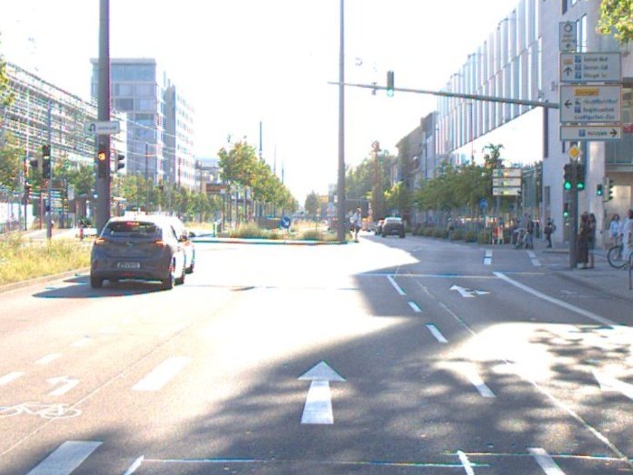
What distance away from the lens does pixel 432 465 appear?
941cm

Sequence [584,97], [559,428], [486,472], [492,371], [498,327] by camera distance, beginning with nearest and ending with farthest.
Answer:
[486,472] → [559,428] → [492,371] → [498,327] → [584,97]

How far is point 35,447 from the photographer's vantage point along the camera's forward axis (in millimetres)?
9939

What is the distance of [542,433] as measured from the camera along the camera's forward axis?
35.6 feet

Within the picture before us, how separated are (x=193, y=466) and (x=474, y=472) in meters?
1.77

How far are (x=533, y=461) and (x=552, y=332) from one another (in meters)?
12.0

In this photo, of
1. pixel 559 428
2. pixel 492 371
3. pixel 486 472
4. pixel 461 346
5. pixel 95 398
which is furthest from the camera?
pixel 461 346

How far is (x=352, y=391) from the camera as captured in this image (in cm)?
1329

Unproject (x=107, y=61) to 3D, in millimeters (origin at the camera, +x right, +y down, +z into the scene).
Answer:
(-6817, -5471, 47806)

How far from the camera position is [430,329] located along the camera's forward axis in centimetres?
2107

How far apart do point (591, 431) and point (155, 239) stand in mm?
19950

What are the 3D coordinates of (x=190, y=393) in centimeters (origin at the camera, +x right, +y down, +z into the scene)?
(-112, 132, 1312)

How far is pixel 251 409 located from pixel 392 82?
36192mm

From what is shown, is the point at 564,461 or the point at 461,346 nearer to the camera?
the point at 564,461

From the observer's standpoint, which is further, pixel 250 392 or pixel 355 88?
pixel 355 88

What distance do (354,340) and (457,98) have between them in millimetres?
29885

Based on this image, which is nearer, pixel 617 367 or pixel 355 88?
pixel 617 367

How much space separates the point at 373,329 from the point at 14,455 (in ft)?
38.7

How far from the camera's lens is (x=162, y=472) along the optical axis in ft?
29.7

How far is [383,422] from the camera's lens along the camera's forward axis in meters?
11.4

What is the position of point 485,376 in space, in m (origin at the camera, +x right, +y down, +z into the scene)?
(1.73, 1.36, 14.94)

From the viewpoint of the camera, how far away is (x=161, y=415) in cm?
1160

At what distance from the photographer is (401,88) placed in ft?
158
